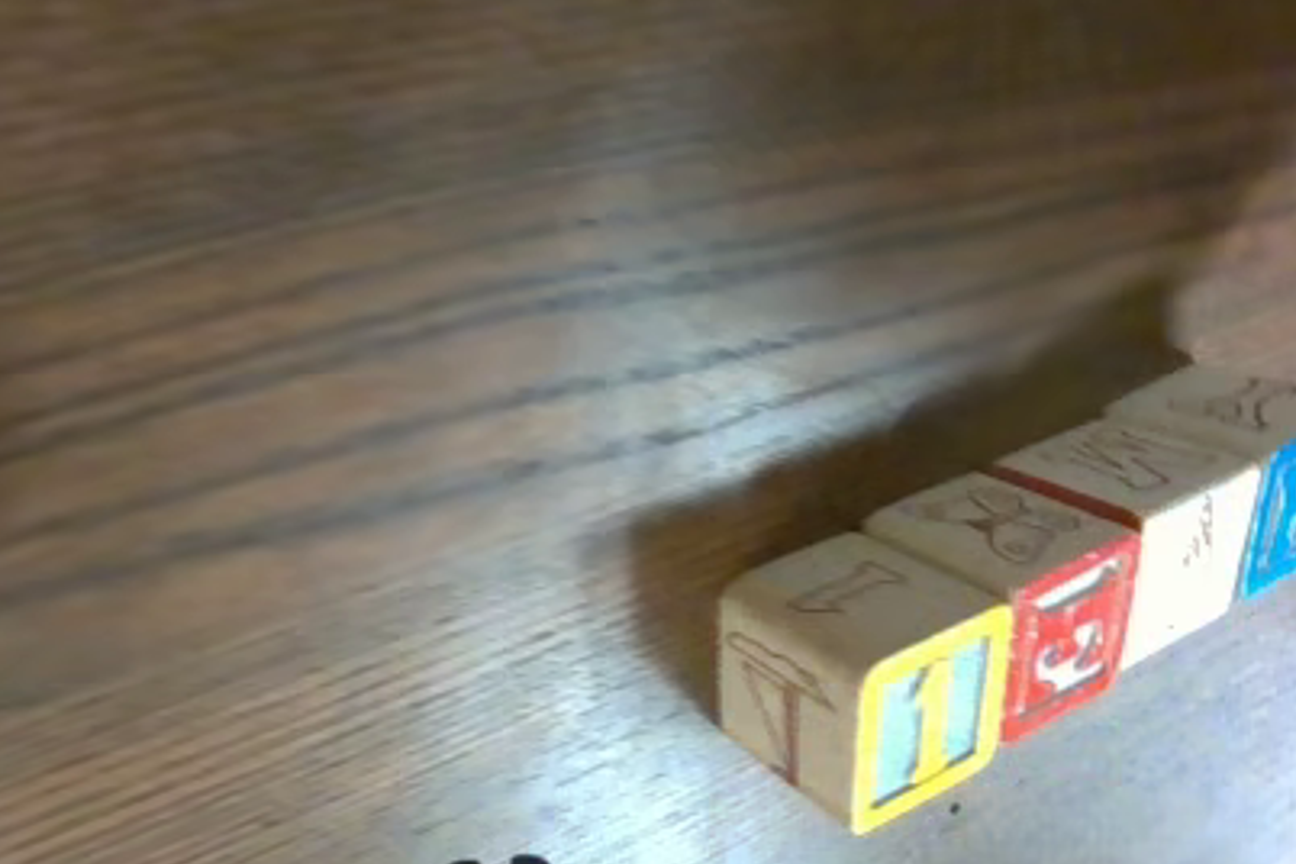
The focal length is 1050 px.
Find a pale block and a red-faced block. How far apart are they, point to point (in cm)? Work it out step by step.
Pale block: at (865, 639), depth: about 14.7 cm
Red-faced block: at (994, 530), depth: about 16.7 cm
Offset in the image plane: about 3.2 cm
Depth offset = 16.7 - 14.7 = 2.0 cm
Distance = sqrt(offset in the image plane^2 + depth offset^2) = sqrt(3.2^2 + 2.0^2) = 3.8 cm
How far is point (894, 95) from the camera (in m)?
0.15
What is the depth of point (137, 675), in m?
0.12
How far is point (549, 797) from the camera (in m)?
0.16
